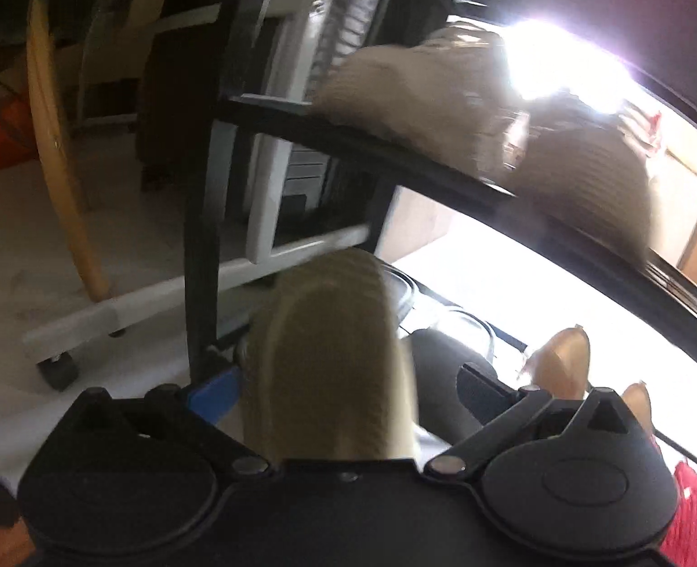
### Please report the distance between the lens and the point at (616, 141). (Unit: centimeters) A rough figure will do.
10 cm

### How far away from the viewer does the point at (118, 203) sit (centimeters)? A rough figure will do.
59 cm

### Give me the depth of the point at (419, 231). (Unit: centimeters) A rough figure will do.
77 cm

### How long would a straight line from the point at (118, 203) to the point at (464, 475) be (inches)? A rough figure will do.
30 in

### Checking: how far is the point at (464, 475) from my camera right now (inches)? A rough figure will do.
2 in

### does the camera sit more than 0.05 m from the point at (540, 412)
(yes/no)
Yes

